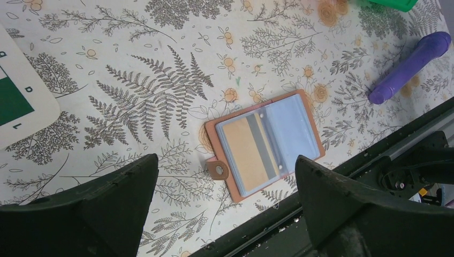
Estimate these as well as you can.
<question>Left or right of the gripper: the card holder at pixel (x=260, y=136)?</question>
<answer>For the card holder at pixel (x=260, y=136), it's right.</answer>
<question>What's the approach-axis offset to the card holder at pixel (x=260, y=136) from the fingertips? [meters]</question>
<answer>0.101 meters ahead.</answer>
